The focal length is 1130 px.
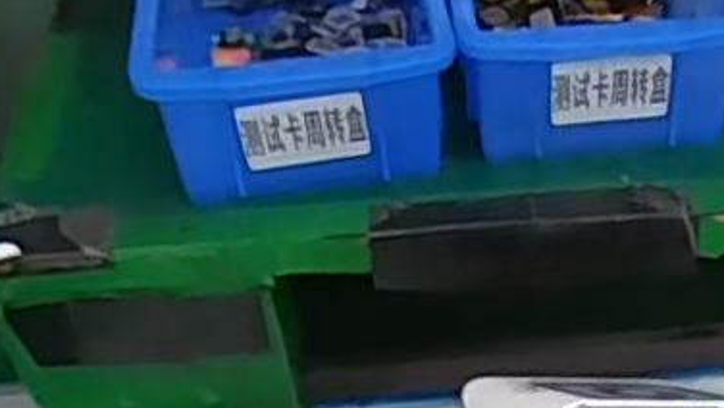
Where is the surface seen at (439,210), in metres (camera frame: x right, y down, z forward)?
(0.025, 0.002, 0.368)

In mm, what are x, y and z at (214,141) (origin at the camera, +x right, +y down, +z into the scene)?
(-45, -19, 366)

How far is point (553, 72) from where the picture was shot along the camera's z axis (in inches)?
14.30

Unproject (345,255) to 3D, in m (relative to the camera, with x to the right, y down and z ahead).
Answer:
(-0.005, 0.016, 0.365)

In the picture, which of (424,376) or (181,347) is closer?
(181,347)

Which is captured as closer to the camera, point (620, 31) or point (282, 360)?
point (620, 31)

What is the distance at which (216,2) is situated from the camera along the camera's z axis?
1.529 ft

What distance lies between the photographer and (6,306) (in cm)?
38.1

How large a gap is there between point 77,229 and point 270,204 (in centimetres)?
6.1

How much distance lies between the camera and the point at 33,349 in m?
0.40

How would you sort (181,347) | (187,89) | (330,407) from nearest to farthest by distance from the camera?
(187,89) → (181,347) → (330,407)

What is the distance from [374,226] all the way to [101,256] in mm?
86

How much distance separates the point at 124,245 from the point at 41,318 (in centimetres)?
4.1

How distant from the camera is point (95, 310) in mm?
385

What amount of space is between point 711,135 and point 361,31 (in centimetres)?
14.1

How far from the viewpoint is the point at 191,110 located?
0.36 m

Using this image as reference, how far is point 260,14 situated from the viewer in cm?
45.6

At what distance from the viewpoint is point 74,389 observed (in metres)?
0.42

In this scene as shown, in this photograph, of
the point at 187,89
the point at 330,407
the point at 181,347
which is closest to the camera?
the point at 187,89

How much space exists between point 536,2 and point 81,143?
0.566 feet

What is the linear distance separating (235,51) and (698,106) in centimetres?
17.5

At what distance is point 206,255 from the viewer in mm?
371

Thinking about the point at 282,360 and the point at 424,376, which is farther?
the point at 424,376
